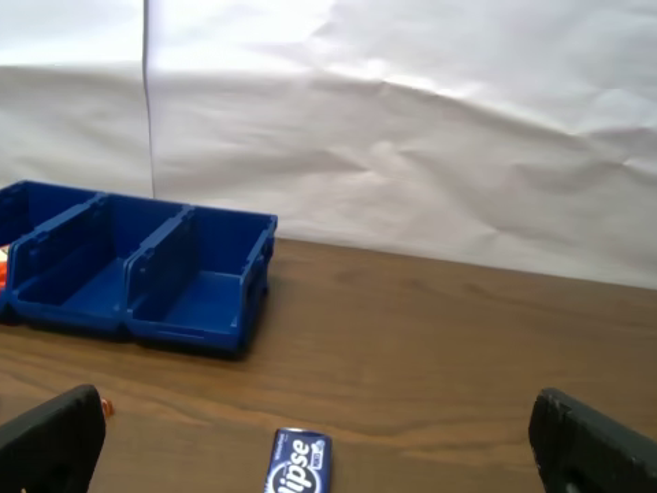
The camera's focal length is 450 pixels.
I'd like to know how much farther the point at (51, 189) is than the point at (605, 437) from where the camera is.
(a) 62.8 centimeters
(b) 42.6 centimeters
b
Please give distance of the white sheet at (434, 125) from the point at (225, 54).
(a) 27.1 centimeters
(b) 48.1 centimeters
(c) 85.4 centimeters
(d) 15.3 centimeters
a
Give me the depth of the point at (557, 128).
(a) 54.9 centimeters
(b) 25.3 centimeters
a
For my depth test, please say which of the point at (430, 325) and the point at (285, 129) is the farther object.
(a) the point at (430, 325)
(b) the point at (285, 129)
b
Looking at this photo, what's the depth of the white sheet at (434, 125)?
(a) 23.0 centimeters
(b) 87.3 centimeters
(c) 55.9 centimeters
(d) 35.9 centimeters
c
